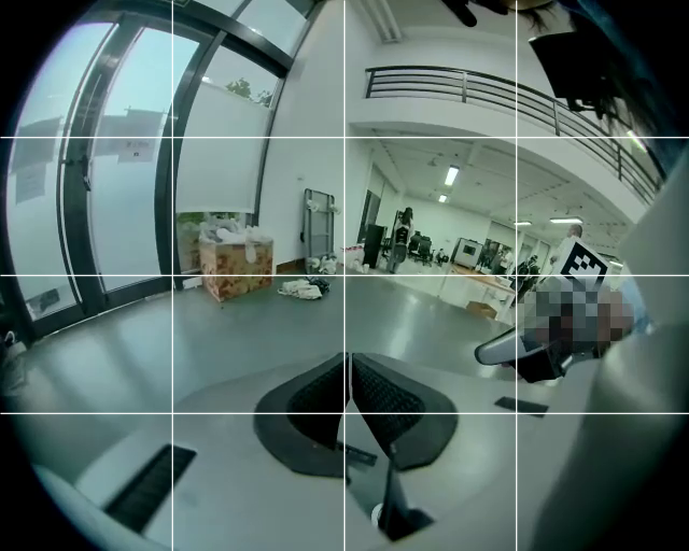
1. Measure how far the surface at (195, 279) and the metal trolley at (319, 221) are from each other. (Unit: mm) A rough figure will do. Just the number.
1652
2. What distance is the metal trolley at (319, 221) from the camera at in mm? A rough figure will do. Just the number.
2193
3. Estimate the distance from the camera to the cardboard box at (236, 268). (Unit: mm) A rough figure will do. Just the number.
1245
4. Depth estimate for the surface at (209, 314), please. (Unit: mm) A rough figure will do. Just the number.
1017
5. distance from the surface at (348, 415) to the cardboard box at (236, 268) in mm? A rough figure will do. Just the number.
1352
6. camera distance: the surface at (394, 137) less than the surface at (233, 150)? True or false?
false
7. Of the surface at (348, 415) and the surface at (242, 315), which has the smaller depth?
surface at (348, 415)
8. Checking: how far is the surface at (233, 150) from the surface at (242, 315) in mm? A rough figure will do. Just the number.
1596
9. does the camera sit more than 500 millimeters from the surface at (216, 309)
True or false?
true
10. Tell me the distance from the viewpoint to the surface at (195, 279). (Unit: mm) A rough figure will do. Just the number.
1263
